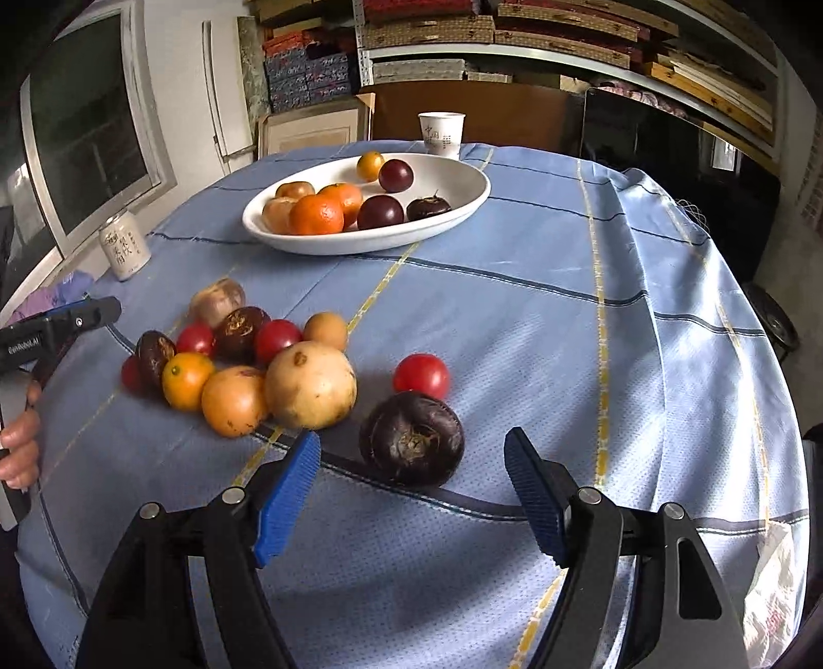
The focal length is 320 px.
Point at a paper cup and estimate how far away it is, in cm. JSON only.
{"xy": [441, 131], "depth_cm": 39.7}
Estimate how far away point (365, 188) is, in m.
0.351
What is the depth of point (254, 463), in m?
0.137
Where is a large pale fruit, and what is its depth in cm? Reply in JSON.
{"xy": [311, 386], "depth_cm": 13.4}
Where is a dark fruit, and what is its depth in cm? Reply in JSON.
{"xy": [412, 438], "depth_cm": 12.2}
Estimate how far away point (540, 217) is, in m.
0.297
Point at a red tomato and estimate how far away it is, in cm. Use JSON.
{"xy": [422, 376], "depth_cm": 14.6}
